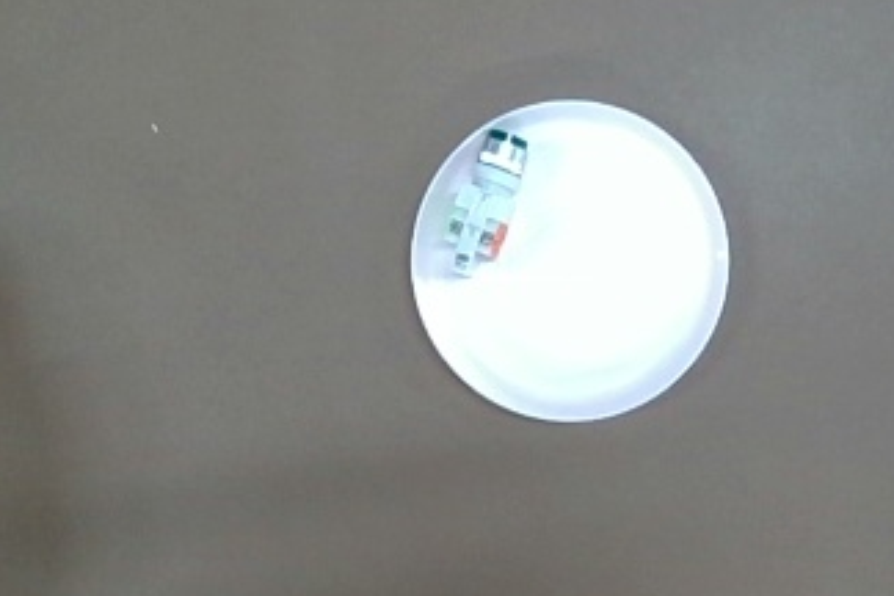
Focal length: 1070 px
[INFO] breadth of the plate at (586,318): 183 mm.
